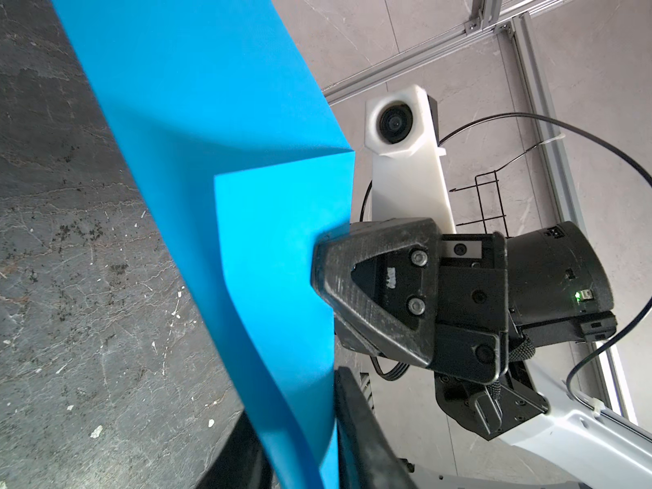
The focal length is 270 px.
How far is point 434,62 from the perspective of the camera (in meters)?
0.692

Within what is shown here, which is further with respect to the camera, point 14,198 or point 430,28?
point 430,28

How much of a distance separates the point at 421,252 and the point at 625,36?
2.693ft

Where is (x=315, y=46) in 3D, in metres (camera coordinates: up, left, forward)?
(0.421, 0.026, 0.600)

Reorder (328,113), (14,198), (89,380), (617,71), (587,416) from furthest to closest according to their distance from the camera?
(617,71) → (587,416) → (89,380) → (14,198) → (328,113)

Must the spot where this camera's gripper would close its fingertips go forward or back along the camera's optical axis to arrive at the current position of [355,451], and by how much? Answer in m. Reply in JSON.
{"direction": "back", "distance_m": 0.029}

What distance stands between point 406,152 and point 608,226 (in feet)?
2.175

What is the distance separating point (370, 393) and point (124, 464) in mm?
632

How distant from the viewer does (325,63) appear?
2.169ft

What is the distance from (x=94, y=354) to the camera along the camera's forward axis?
199 millimetres

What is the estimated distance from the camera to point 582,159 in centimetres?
59.0

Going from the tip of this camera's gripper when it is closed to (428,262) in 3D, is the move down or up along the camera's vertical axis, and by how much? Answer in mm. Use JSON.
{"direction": "up", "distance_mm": 39}

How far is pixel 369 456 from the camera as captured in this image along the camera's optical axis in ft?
0.216

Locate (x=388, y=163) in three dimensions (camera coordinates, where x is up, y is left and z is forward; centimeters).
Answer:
(4.5, -3.6, 16.2)

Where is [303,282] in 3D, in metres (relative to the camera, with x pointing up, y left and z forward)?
(-0.010, 0.007, 0.082)

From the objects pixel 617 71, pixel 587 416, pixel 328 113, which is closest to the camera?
pixel 328 113

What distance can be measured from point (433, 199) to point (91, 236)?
0.254 metres

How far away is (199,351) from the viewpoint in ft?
0.934

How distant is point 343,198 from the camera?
0.096 metres

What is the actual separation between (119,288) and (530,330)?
31.8cm

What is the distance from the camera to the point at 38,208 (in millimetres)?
178

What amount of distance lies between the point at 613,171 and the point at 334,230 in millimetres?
753

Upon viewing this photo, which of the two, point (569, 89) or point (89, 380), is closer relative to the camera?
point (89, 380)

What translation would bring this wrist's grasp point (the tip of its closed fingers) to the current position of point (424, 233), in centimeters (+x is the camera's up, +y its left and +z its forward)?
(5.2, -5.4, 3.6)

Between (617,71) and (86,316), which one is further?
(617,71)

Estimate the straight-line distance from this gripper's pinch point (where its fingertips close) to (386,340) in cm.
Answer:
3.7

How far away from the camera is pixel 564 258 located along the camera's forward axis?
178mm
